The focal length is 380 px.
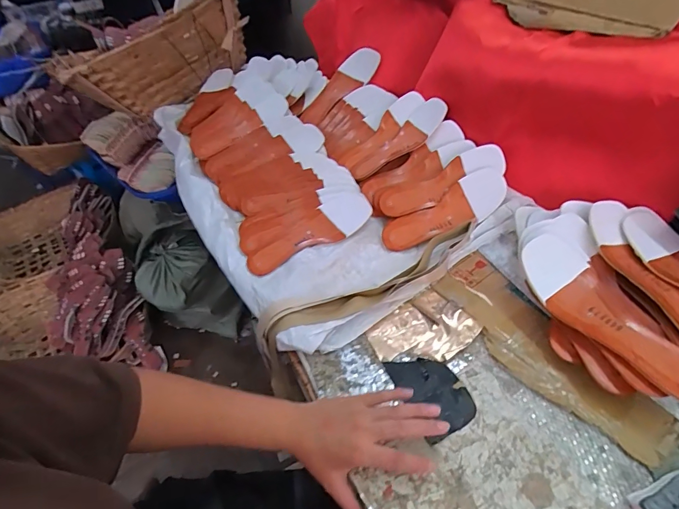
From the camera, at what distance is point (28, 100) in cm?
199.9

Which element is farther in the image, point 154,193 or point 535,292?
point 154,193

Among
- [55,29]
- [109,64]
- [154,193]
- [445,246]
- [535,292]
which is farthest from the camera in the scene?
[55,29]

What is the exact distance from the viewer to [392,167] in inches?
29.58

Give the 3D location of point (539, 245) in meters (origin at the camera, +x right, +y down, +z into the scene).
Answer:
(0.275, -0.012, 0.525)

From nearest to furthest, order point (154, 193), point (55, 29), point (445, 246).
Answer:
point (445, 246) < point (154, 193) < point (55, 29)

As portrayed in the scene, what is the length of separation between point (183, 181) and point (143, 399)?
0.559 metres

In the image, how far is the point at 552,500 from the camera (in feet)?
1.306

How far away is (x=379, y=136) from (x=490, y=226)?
0.295m

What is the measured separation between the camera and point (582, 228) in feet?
1.774

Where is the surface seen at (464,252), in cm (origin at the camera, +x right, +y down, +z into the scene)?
(20.8, -0.3, 63.0)

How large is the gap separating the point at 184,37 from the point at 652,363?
3.684ft

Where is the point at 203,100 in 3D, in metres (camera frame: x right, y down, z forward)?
(-0.376, -0.425, 1.053)

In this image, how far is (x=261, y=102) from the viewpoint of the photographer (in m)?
0.955

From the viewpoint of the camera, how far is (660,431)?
0.429m

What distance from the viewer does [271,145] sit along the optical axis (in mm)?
858

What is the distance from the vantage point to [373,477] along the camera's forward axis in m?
0.425

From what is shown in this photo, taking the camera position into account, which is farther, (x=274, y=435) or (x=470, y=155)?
(x=470, y=155)

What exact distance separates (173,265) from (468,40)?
106.2cm

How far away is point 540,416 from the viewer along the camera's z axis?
457 mm

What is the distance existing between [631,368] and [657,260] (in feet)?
0.581

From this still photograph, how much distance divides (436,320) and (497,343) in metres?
0.086

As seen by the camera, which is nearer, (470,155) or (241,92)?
(470,155)
